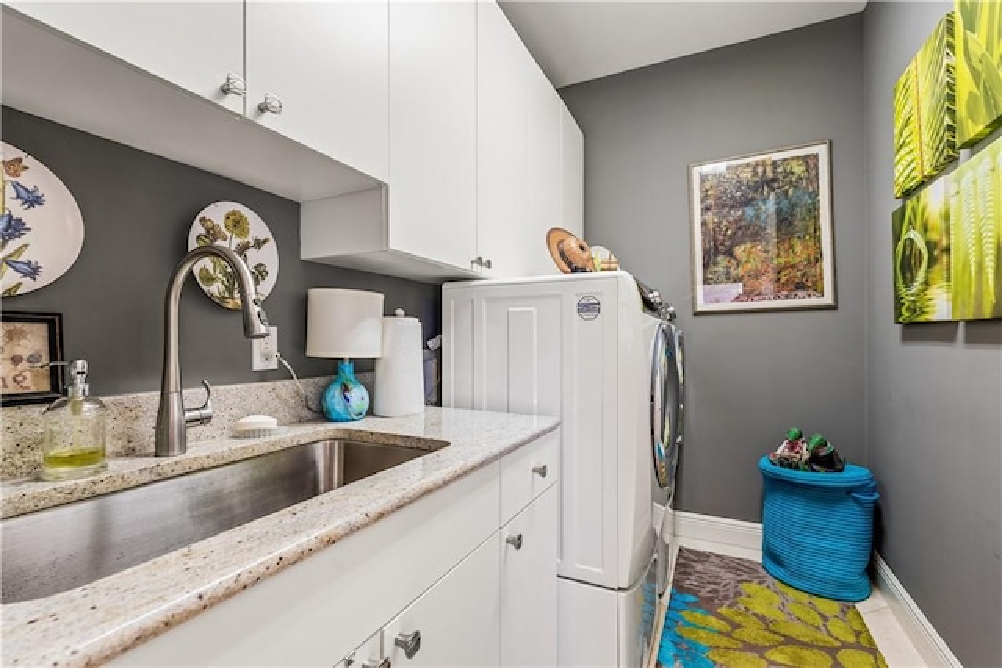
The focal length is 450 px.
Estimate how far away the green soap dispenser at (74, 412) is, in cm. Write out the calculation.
Edge pixels: (76, 359), (74, 479)
Actual size ≈ 21.0 cm
Size in the image = √((76 − 74)² + (479 − 359)²) = 120 px
Depth = focal length × actual size / size in the image = 450 × 21.0 / 120 = 78.8 cm
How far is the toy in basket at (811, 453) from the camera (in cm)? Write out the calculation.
Edge pixels: (771, 453), (842, 470)
Actual size ≈ 35.6 cm
Size in the image = √((842 − 771)² + (470 − 453)²) = 73 px
Depth = focal length × actual size / size in the image = 450 × 35.6 / 73 = 219.5 cm
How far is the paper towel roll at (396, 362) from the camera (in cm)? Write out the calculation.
Edge pixels: (399, 309), (398, 416)
Actual size ≈ 36.0 cm
Size in the image = √((399 − 398)² + (416 − 309)²) = 107 px
Depth = focal length × actual size / size in the image = 450 × 36.0 / 107 = 151.4 cm
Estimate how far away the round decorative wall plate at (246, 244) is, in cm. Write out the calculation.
Edge pixels: (233, 201), (233, 310)
Actual size ≈ 28.1 cm
Size in the image = 310 − 201 = 109 px
Depth = focal length × actual size / size in the image = 450 × 28.1 / 109 = 116.0 cm
